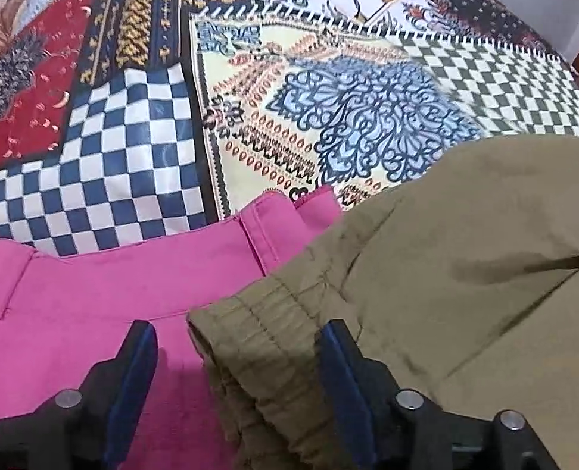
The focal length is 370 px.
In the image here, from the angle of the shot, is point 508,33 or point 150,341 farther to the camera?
point 508,33

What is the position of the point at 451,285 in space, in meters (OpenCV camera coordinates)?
(0.066, 0.020, 0.137)

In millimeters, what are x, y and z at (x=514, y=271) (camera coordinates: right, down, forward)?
(99, 15, 137)

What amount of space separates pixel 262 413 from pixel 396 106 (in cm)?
17.5

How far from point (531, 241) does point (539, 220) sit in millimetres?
12

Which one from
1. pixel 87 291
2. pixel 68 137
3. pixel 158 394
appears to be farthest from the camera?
pixel 68 137

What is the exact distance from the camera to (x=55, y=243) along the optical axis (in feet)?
0.619

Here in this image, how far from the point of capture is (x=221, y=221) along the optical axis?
18.4 cm

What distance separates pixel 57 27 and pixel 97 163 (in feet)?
0.554

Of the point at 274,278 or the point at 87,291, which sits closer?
the point at 274,278

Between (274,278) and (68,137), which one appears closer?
(274,278)

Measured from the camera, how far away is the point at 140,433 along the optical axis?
121mm

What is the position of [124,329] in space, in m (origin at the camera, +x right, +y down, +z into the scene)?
(-0.076, 0.045, 0.155)

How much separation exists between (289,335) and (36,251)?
154 millimetres

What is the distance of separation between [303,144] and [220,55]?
0.286 feet

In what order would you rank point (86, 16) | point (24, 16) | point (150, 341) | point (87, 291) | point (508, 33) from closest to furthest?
point (150, 341) → point (87, 291) → point (86, 16) → point (24, 16) → point (508, 33)

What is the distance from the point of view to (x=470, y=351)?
0.406ft

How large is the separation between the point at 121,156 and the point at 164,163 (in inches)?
1.02

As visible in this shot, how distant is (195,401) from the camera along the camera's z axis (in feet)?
0.429

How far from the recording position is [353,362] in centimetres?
9.3

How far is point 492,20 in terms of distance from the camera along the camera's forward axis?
332mm

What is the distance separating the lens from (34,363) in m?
0.132

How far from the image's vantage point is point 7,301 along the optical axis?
0.476 ft
